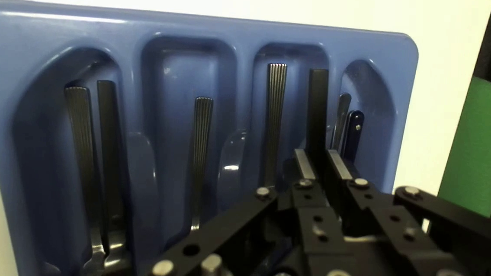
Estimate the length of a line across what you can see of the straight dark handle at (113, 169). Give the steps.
True size ≈ 10.9 cm
Edges: (107, 80), (117, 228)
Size in the image = √((117 - 107)² + (228 - 80)²) = 148 px
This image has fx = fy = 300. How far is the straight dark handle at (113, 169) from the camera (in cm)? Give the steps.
Depth = focal length · true size / size in the image = 300 · 10.9 / 148 = 22.1 cm
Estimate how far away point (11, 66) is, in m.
0.15
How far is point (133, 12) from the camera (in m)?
0.16
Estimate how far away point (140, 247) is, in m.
0.23
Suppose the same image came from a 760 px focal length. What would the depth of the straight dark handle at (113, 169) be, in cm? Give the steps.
Depth = focal length · true size / size in the image = 760 · 10.9 / 148 = 56.0 cm
